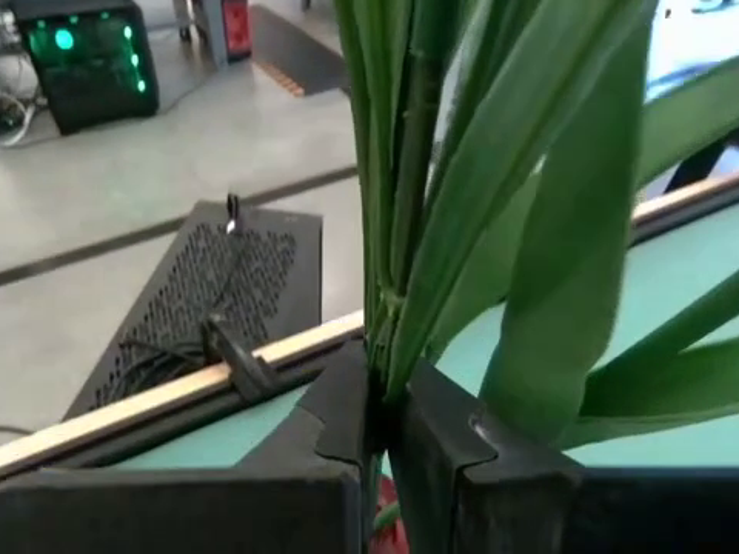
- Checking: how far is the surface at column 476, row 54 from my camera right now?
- 0.08 meters
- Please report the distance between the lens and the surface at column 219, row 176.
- 1.97 meters
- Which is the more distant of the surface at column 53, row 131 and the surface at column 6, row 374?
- The surface at column 53, row 131
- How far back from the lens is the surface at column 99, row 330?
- 1.37 meters
